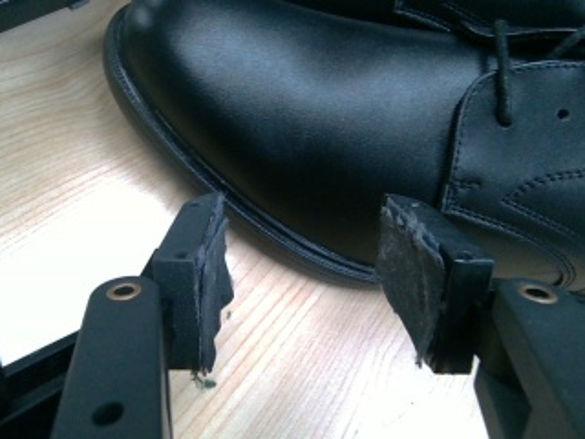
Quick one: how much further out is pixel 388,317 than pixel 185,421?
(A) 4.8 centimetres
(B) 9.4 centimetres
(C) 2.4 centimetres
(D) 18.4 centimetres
A
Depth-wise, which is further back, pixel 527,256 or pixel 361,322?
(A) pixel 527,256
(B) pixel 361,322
B
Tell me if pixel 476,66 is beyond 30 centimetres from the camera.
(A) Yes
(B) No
B
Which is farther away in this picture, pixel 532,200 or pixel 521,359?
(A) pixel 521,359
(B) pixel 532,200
B
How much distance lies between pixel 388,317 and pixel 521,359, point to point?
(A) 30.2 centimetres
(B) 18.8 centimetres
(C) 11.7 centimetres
C
